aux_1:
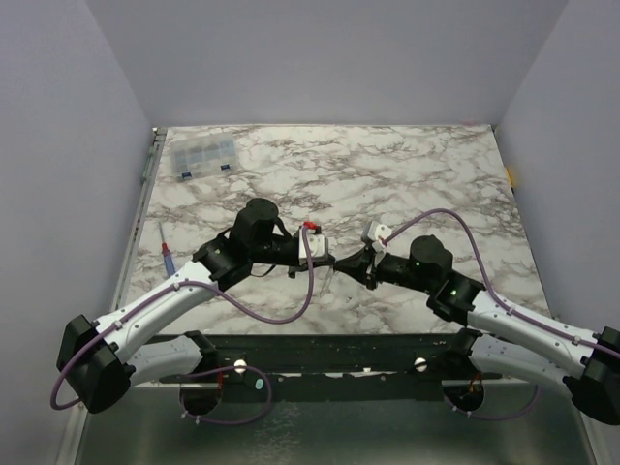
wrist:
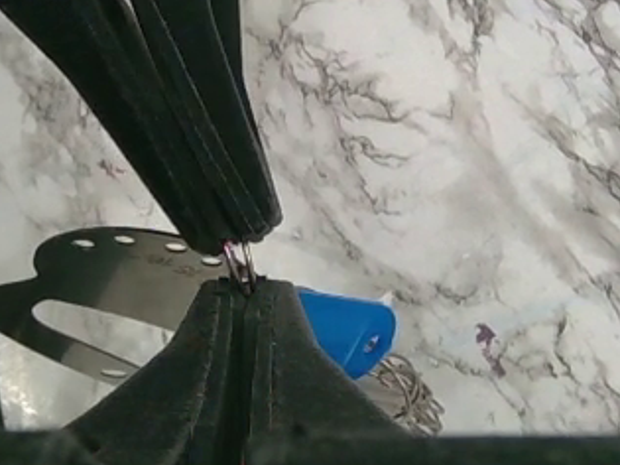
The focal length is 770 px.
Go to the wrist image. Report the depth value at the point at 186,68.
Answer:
4.5 inches.
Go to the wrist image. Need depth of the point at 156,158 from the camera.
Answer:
4.8 inches.
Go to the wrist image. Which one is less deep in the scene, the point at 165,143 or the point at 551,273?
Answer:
The point at 165,143.
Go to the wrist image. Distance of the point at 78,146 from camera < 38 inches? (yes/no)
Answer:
Yes.
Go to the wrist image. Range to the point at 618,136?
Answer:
15.6 inches.
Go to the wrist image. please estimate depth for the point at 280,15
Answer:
17.2 inches.
